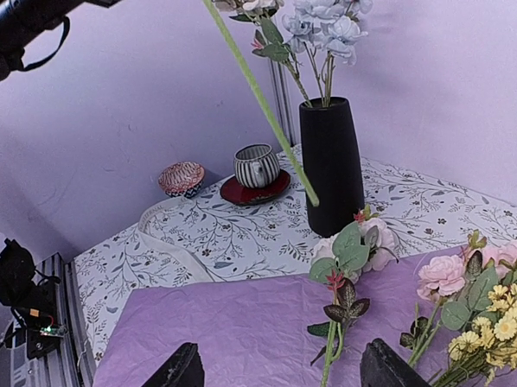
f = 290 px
On the screen, to get to the tall matte black tapered vase, which vertical direction does the large leaf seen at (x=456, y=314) need to take?
up

Going by the photo, to move the large leaf to where the tall matte black tapered vase is, would you go right or left?
left

would the large leaf travel farther from the camera or closer to it on its way to the tall matte black tapered vase?
farther

